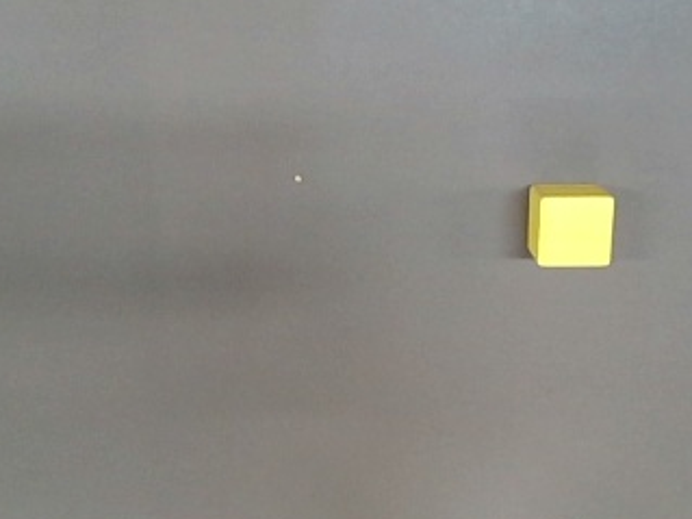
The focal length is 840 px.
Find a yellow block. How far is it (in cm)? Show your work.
Location: (571, 216)
Edges: (530, 225), (612, 225)
Span in pixels = 612 − 530 = 82 px
Actual span ≈ 5.5 cm
Depth = focal length × actual span / span in pixels = 840 × 5.5 / 82 = 56.3 cm
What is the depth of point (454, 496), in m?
0.681
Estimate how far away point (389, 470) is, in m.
0.678
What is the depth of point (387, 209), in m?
0.621
